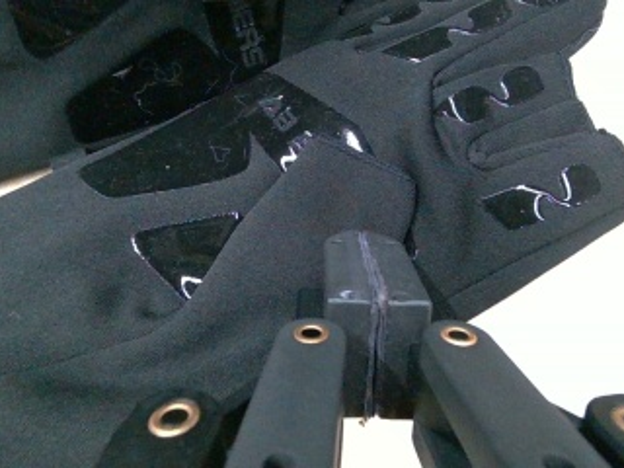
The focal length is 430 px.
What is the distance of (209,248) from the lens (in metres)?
0.107

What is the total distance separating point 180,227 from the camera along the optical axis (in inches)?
4.38

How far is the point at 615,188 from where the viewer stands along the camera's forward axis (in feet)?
0.347

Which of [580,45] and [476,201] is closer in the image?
[476,201]

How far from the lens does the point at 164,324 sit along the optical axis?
10.0cm

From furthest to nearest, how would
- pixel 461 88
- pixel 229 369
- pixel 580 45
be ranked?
1. pixel 580 45
2. pixel 461 88
3. pixel 229 369

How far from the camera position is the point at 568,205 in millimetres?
104

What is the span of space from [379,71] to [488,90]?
0.033m

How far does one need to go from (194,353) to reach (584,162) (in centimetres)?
10.9

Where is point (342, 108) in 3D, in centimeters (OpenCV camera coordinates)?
(0.9, -3.7, 12.4)

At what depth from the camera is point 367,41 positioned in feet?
0.476

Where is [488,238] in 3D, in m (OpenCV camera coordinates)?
(0.044, 0.001, 0.105)

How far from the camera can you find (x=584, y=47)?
146 mm

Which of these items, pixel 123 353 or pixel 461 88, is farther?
pixel 461 88

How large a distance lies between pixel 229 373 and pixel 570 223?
9.0cm

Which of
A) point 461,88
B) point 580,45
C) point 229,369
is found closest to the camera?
point 229,369

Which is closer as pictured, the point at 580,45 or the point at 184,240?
the point at 184,240

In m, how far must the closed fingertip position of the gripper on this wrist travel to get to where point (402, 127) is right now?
0.039

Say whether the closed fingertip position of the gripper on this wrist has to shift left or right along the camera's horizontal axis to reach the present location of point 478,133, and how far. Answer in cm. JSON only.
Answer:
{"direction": "right", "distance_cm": 3.6}

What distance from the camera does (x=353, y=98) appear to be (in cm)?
12.6

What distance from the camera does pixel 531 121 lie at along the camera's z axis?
0.388 feet

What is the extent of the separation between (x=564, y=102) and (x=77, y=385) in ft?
0.487

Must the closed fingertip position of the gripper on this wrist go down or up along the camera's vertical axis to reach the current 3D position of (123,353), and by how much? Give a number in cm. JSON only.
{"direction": "down", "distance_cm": 2.1}

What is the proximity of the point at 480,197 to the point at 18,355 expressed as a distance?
118mm

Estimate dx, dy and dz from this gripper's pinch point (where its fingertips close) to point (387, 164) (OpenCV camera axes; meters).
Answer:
(0.010, -0.025, 0.002)

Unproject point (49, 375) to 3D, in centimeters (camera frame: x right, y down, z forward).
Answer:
(-6.0, 3.3, 9.8)
